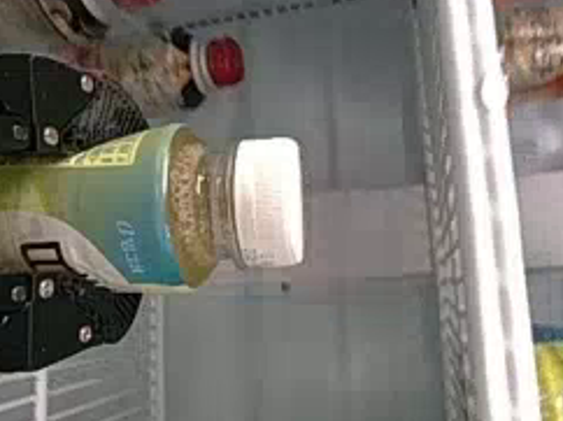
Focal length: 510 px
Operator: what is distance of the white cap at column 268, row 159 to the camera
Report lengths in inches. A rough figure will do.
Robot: 6 inches.
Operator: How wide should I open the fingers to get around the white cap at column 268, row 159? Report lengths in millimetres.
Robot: 19 millimetres.
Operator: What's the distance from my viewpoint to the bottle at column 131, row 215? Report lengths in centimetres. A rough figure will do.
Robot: 14 centimetres.
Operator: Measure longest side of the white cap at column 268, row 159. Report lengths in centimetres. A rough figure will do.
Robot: 4 centimetres.
